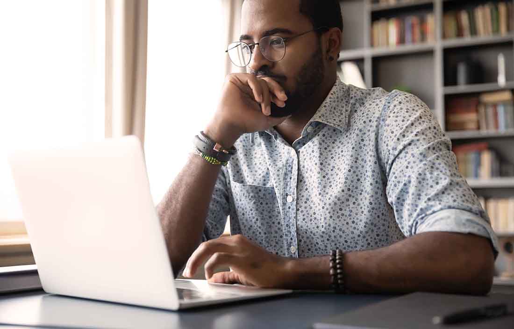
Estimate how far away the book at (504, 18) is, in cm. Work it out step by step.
Edges: (502, 2), (504, 34)
Physical size parallel to the image plane: about 21.2 cm
Apparent size = sqrt((504 - 502)^2 + (34 - 2)^2) = 32 px
Focal length: about 570 px
Depth = focal length * physical size / apparent size = 570 * 21.2 / 32 = 377.6 cm
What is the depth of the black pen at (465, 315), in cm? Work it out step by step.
Edges: (432, 321), (508, 308)
Physical size parallel to the image plane: about 8.7 cm
Apparent size = sqrt((508 - 432)^2 + (321 - 308)^2) = 77 px
Depth = focal length * physical size / apparent size = 570 * 8.7 / 77 = 64.4 cm
